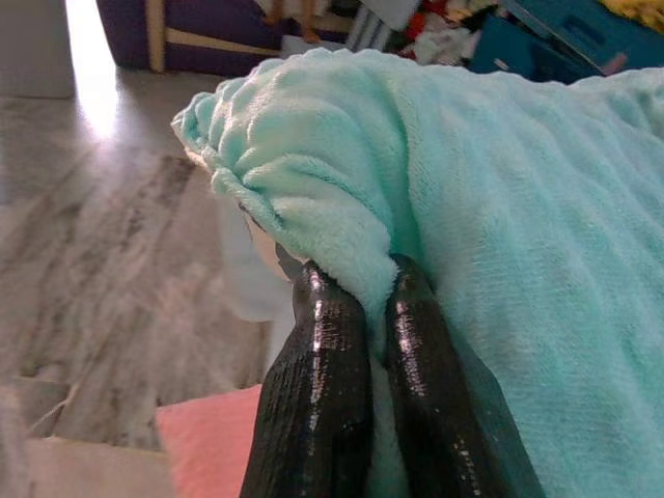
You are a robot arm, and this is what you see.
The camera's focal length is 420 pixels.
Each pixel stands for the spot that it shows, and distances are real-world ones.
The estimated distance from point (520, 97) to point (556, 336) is 10 cm.
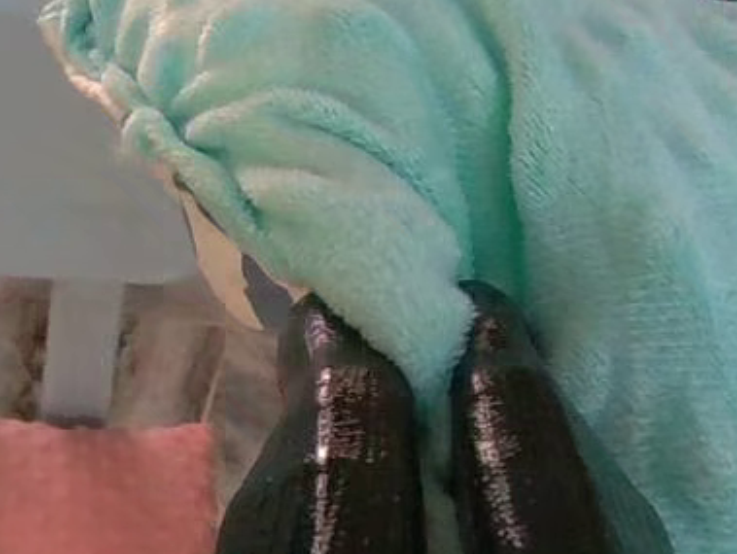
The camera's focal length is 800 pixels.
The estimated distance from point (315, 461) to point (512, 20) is 8 cm.
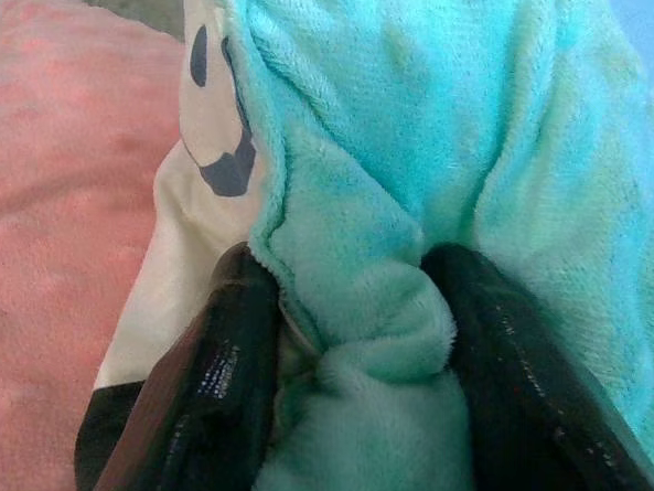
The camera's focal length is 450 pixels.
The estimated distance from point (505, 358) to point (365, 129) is 5 cm.
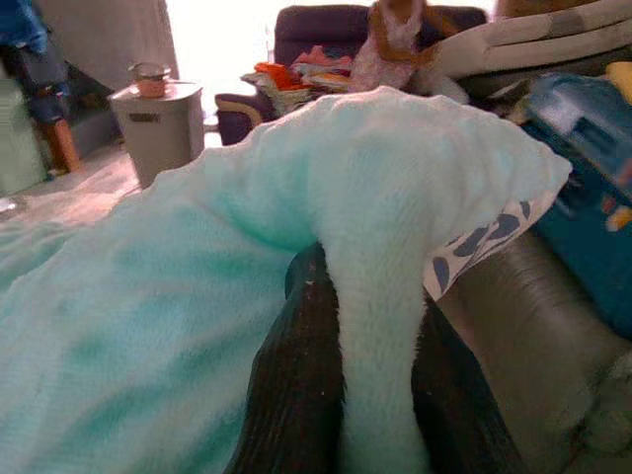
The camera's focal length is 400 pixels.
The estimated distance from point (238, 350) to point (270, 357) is 3 cm.
